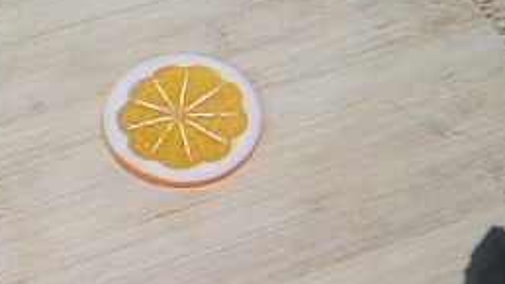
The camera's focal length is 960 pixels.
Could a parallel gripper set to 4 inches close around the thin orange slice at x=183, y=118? Yes
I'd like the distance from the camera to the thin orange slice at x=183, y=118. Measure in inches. 13.5
